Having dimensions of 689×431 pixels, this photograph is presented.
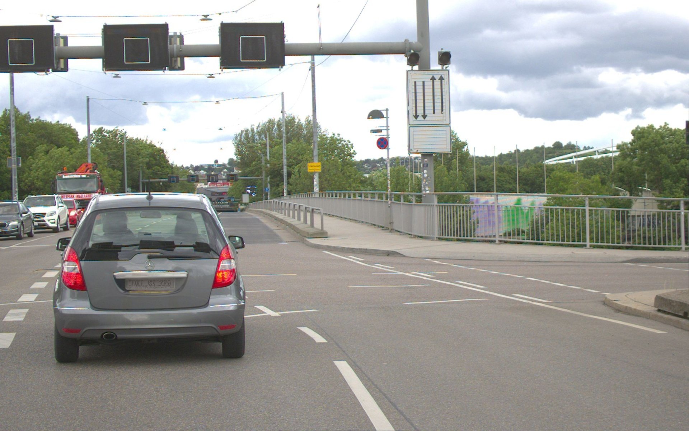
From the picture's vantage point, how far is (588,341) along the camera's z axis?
42.6 feet

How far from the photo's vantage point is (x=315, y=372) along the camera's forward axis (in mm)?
10674

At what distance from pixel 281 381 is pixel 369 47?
25925 millimetres

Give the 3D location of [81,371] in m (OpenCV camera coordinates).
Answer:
(-2.30, 1.40, 10.82)

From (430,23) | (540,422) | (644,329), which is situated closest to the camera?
(540,422)

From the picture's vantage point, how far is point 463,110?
124 feet

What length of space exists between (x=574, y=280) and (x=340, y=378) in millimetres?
12408

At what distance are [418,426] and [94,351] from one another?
3804mm

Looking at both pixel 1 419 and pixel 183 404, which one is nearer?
pixel 1 419

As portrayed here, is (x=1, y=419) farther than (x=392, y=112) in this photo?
No

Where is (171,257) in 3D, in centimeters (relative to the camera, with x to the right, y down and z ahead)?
(-147, 40, 1061)

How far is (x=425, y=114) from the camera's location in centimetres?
3536

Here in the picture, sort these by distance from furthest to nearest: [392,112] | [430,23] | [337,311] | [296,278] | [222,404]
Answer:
[392,112], [430,23], [296,278], [337,311], [222,404]

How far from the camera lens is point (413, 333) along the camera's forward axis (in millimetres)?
13705

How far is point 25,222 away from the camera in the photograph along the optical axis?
155 ft

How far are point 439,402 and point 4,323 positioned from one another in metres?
7.69

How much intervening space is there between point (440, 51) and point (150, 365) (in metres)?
25.5

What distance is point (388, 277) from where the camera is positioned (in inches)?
916

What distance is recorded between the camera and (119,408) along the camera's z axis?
889 centimetres

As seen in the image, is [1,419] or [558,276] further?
[558,276]

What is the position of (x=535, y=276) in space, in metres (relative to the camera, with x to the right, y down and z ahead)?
(3.66, 1.21, 23.21)

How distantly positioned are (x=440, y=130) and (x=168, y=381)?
25740mm

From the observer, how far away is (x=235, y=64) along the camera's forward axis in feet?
114
